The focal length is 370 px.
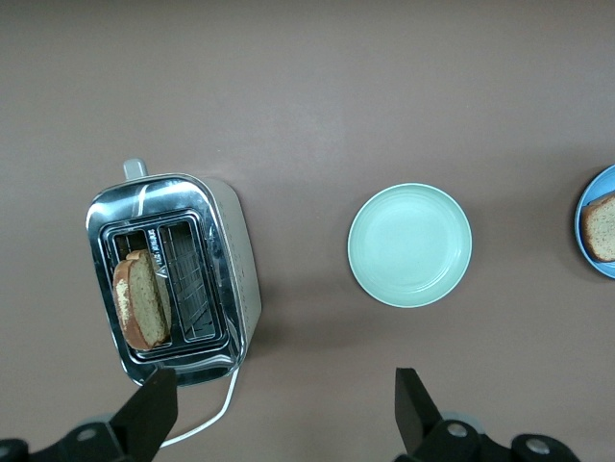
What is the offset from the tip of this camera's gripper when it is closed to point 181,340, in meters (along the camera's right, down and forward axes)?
(-0.140, 0.060, 0.268)

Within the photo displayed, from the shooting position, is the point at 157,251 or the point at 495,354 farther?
the point at 495,354

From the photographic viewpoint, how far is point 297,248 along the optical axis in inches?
23.95

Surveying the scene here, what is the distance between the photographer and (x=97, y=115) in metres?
0.578

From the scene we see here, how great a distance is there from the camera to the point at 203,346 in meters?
0.432

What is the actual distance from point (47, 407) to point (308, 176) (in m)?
0.589

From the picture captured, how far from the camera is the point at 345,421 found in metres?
0.642

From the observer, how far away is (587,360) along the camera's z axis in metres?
0.640

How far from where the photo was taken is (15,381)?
2.037 feet

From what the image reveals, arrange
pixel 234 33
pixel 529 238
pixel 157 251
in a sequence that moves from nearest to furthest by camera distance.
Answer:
pixel 157 251 < pixel 234 33 < pixel 529 238

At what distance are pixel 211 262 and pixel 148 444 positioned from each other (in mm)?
306

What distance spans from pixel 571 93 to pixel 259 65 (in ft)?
1.632

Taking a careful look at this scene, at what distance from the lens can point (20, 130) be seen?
0.578 metres

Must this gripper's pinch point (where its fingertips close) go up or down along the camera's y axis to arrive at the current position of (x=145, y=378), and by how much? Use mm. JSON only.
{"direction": "down", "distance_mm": 106}

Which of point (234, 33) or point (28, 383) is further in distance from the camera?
point (28, 383)

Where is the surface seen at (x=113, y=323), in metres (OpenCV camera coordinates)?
(-0.225, 0.101, 0.423)

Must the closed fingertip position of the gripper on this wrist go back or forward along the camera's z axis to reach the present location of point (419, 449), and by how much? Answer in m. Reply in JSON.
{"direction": "back", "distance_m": 0.067}

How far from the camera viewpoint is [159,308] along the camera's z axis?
16.69 inches

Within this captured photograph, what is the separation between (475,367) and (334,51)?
571mm

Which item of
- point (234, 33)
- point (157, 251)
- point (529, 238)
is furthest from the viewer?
point (529, 238)

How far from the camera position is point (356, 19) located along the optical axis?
57.1cm

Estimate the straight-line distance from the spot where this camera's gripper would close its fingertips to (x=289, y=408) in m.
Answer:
0.529

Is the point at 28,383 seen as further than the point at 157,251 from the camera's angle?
Yes

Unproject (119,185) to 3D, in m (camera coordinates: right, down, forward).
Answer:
(-0.216, -0.056, 0.419)

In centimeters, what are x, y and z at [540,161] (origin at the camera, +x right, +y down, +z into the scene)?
(37.4, -12.0, 60.1)

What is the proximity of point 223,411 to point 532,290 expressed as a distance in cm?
56.3

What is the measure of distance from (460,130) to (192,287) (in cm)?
47.0
